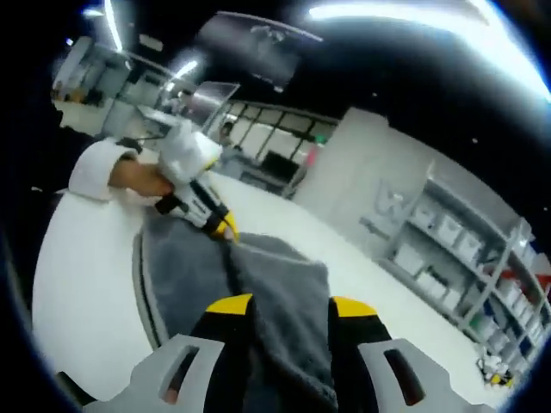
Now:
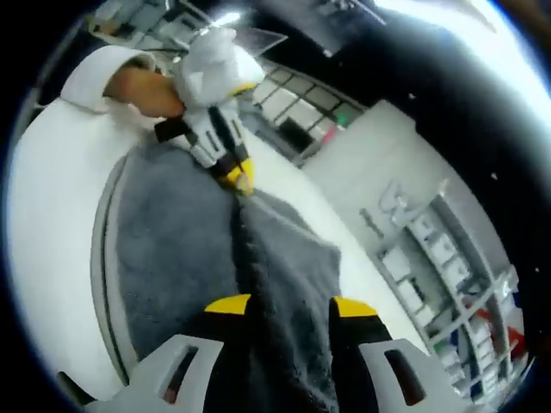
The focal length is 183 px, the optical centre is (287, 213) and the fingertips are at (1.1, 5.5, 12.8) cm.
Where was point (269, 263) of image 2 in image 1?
[257, 287]
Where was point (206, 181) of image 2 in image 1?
[202, 238]
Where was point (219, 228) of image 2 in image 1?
[217, 268]
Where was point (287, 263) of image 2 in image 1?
[274, 285]
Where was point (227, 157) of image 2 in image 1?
[213, 215]
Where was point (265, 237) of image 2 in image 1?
[250, 268]
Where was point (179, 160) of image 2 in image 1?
[180, 226]
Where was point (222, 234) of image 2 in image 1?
[220, 272]
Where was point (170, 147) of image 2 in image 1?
[171, 218]
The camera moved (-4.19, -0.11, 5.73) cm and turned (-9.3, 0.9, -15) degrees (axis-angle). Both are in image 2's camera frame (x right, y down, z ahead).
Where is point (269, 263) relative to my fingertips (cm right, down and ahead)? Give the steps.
Same point in image 1: (257, 287)
Lens distortion: too large to triangulate
Depth ≈ 13.7 cm
Right of the camera = (x - centre x) * depth / focal length = (269 - 287) * 13.7 / 183 = -1.3 cm
Down from the camera = (y - centre y) * depth / focal length = (263 - 213) * 13.7 / 183 = 3.7 cm
Offset = (right, down, depth) - fingertips = (-1.3, 3.7, 13.7) - (1.1, 5.5, 12.8) = (-2.4, -1.8, 0.9) cm
Between the fingers? maybe
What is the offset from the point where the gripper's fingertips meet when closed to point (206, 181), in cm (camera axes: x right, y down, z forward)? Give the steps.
Same point in image 1: (202, 238)
Lens distortion: too large to triangulate
Depth ≈ 16.7 cm
Right of the camera ≈ -8.1 cm
Down from the camera ≈ -3.3 cm
Offset = (right, down, depth) - fingertips = (-8.1, -3.3, 16.7) - (1.1, 5.5, 12.8) = (-9.2, -8.8, 3.9) cm
Between the fingers? no
